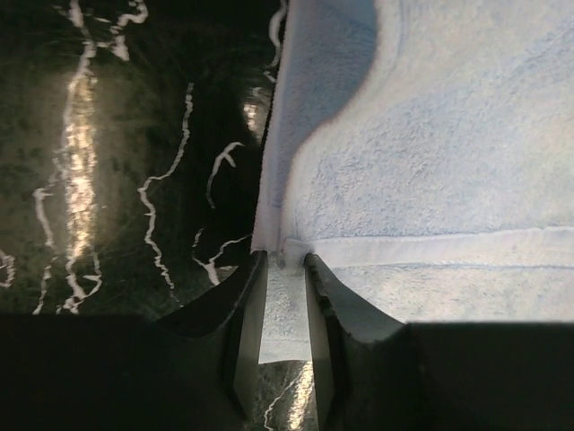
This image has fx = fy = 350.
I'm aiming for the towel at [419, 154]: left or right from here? right
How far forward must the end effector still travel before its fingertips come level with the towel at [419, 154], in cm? 3.6
